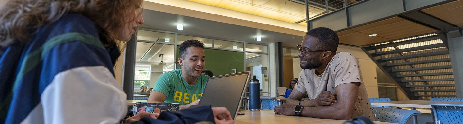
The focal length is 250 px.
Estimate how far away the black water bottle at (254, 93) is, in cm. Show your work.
Edges: (254, 75), (254, 111)
Actual size ≈ 23.6 cm
Apparent size = 111 - 75 = 36 px
Depth = focal length · actual size / apparent size = 250 · 23.6 / 36 = 163.9 cm
